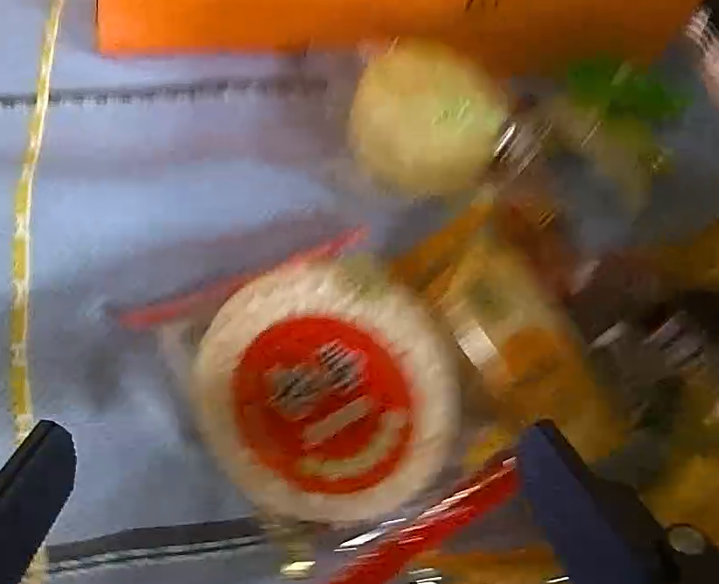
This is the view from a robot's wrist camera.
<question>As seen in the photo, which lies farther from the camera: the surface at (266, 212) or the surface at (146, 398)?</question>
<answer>the surface at (266, 212)</answer>
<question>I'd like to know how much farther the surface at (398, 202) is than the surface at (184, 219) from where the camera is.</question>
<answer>3.6 cm</answer>
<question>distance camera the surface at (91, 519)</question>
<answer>14.5 cm</answer>
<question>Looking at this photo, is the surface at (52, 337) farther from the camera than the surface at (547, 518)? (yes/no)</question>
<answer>yes</answer>
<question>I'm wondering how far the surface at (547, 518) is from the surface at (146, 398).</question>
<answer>12.8 cm</answer>
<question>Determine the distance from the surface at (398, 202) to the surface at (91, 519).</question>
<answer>17.2 cm</answer>
